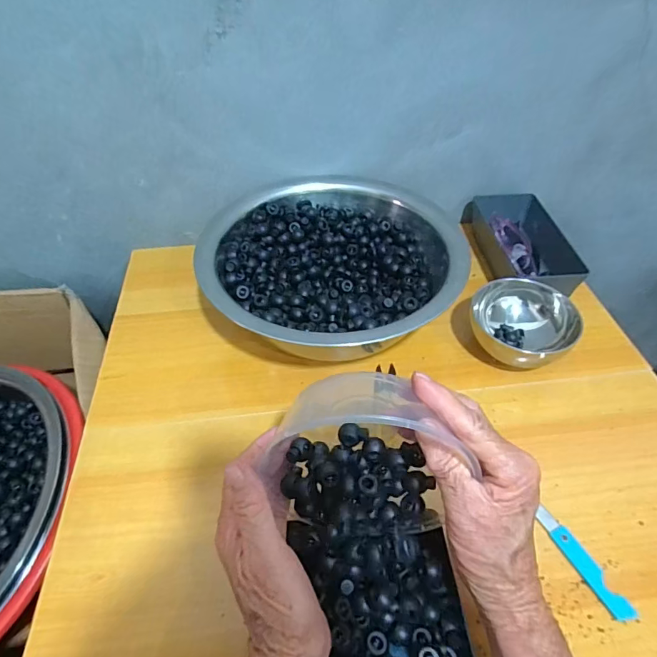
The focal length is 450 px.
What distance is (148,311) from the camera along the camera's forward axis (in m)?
0.558

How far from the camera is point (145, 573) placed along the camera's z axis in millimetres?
359

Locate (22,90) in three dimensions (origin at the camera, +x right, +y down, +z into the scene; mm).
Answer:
(-322, -251, 479)

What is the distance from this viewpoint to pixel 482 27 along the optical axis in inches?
19.40

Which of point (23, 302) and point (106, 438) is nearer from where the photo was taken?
point (106, 438)

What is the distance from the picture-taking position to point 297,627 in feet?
0.822

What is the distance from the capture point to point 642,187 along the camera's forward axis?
68.9cm

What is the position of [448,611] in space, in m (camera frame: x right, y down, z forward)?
(0.085, 0.201, 0.323)

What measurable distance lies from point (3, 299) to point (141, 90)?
0.337 meters

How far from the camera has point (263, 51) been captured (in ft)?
1.582

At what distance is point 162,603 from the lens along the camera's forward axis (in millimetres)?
343

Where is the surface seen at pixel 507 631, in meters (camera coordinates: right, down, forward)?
(0.105, 0.179, 0.268)

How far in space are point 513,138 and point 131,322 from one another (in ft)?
1.764

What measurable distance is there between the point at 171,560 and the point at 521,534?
0.880 ft

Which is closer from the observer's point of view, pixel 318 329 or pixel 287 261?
pixel 318 329

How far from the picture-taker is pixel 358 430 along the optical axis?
1.100 feet

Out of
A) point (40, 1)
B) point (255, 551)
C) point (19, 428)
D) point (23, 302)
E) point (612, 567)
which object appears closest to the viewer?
point (255, 551)

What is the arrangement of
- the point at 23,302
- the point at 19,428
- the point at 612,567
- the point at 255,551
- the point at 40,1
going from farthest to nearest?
1. the point at 23,302
2. the point at 19,428
3. the point at 40,1
4. the point at 612,567
5. the point at 255,551

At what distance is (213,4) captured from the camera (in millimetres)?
447

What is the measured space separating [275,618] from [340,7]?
1.741 ft

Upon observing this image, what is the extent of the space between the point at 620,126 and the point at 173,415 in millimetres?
668

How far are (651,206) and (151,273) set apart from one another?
765mm

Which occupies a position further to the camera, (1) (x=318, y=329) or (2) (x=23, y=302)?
(2) (x=23, y=302)
